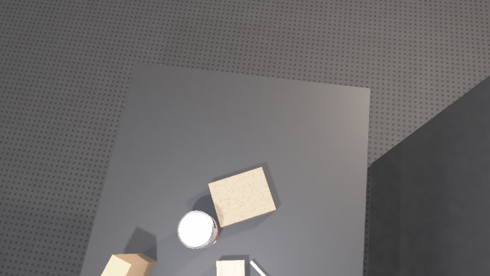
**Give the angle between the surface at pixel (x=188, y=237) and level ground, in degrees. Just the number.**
0

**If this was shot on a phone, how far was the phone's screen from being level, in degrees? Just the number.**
17

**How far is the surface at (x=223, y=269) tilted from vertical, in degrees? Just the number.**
90

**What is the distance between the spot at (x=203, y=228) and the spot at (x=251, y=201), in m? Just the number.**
0.13

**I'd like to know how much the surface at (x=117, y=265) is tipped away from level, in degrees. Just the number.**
0

